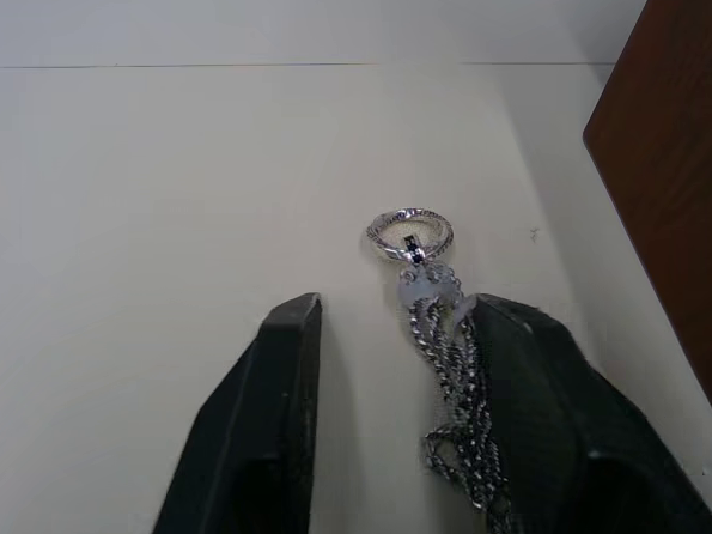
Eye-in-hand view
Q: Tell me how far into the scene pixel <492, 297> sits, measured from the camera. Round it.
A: 9 cm
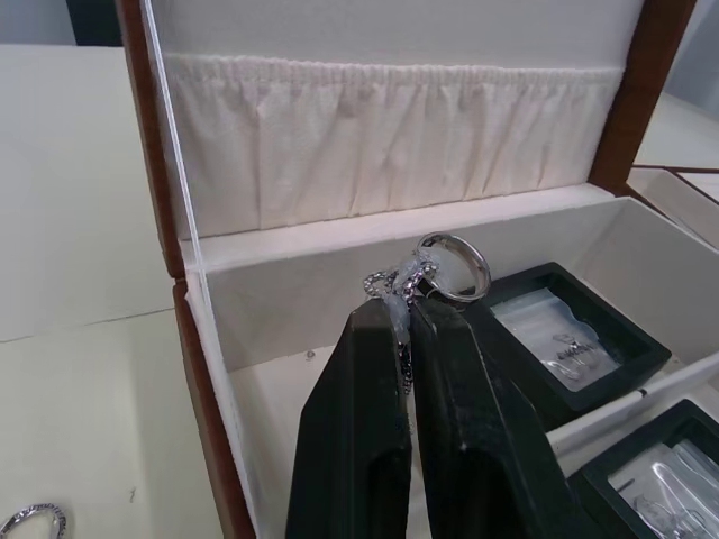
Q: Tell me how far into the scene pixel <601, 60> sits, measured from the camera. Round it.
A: 21 cm
